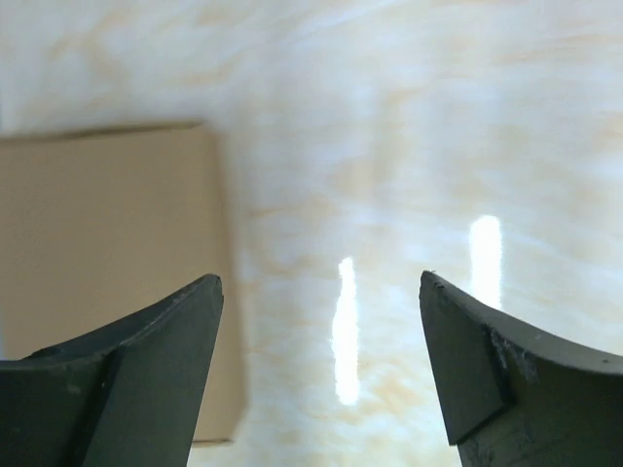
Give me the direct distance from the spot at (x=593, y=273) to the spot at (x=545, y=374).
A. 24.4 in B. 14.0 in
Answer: B
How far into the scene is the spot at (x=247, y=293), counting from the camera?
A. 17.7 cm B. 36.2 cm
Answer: B
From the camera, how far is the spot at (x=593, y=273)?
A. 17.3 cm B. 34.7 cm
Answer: B
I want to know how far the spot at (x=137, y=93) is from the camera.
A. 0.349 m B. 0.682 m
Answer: A
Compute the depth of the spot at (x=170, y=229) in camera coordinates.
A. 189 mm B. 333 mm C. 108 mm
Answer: B
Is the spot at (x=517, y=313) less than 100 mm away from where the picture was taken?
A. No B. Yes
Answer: A
